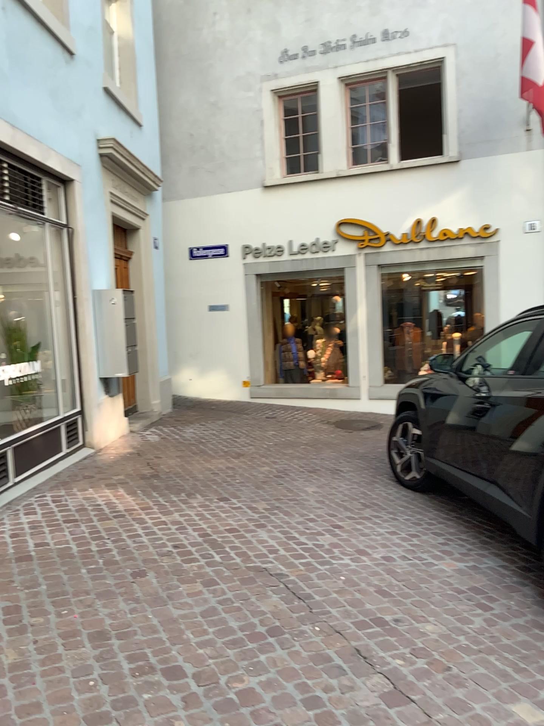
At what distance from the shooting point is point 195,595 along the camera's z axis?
2980 millimetres

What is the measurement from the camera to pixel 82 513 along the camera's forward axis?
13.6 feet

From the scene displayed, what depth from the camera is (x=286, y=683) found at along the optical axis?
7.51 feet

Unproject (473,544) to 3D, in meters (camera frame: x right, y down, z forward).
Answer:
(1.33, 1.22, 4.00)

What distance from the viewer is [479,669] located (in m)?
2.48

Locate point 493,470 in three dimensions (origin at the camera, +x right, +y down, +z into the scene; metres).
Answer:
(1.41, 0.70, 3.85)

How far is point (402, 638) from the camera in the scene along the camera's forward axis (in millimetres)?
2688

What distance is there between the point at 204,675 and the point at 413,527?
2.30 meters

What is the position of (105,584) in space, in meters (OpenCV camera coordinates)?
(-0.86, 1.14, 3.06)

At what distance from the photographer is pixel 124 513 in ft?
13.7

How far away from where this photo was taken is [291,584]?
318 centimetres

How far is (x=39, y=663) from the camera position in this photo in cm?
237

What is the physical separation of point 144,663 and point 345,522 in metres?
2.15

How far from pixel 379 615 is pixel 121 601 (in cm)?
124

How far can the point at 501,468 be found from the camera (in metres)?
3.77
